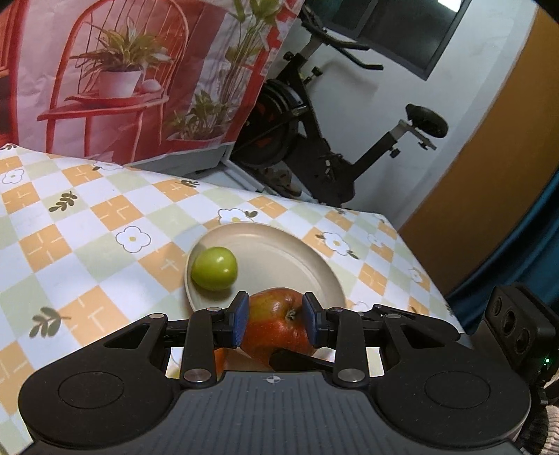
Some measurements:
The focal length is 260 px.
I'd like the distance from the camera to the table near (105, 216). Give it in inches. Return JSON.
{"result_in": 11.0}

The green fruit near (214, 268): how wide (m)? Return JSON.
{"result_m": 0.048}

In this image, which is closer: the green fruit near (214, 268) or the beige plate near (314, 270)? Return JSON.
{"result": "green fruit"}

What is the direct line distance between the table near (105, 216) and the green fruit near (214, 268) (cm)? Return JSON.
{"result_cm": 16.5}

